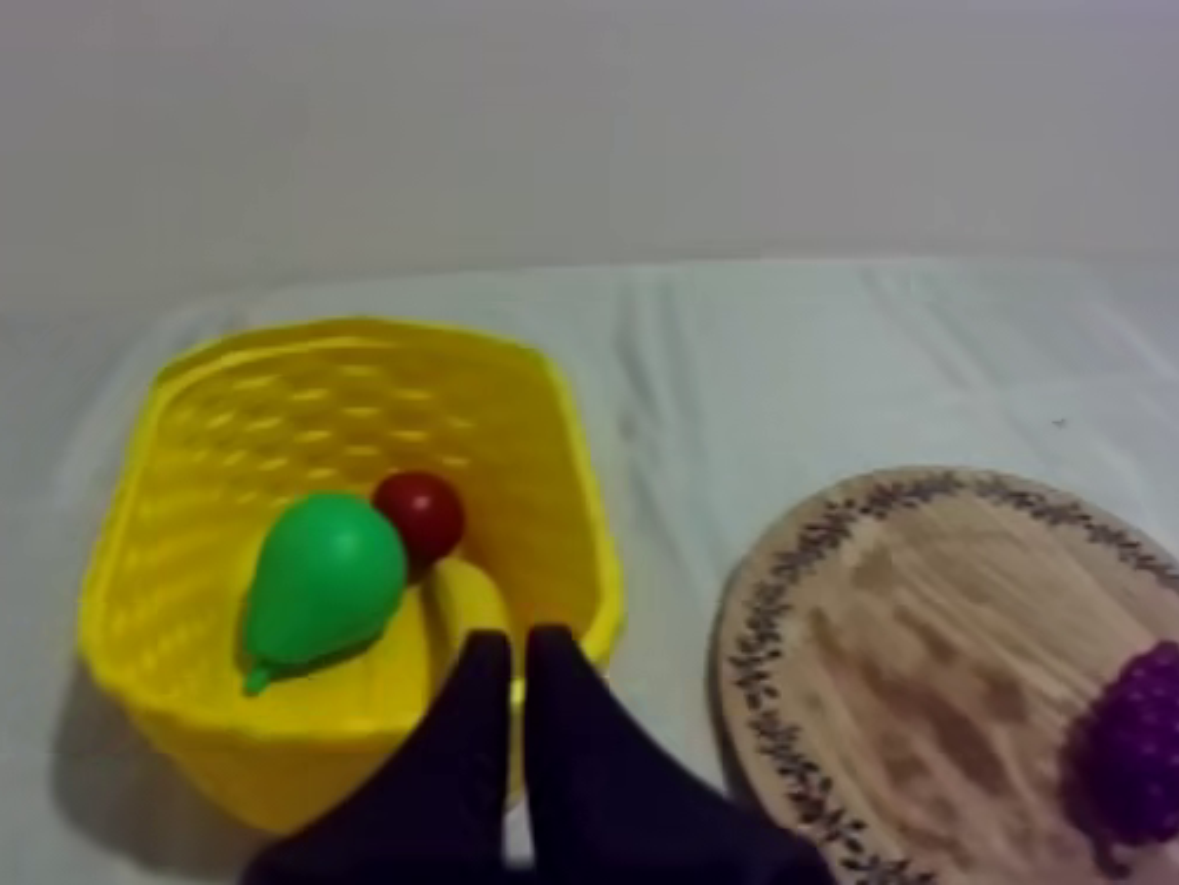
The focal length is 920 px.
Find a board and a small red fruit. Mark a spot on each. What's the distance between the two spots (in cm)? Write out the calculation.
Board: at (949, 596), depth ≈ 41.2 cm
Small red fruit: at (417, 502), depth ≈ 43.0 cm
Offset in the image plane ≈ 26.8 cm
Depth offset = 43.0 − 41.2 = 1.8 cm
Distance = √(offset in the image plane² + depth offset²) = √(26.8² + 1.8²) = 26.9 cm
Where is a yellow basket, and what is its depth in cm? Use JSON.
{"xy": [311, 406], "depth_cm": 45.4}
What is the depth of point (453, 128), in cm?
63.7
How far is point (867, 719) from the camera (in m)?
0.360
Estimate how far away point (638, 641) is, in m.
0.413
